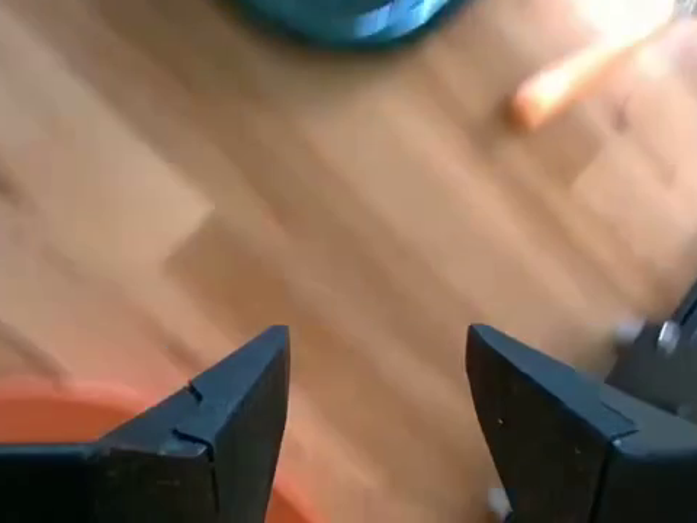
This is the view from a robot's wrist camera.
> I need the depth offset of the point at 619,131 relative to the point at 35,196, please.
about 6.5 centimeters
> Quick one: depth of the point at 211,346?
about 19.5 centimeters
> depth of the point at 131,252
about 19.0 centimeters
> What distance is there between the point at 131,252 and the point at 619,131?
about 24.6 centimeters
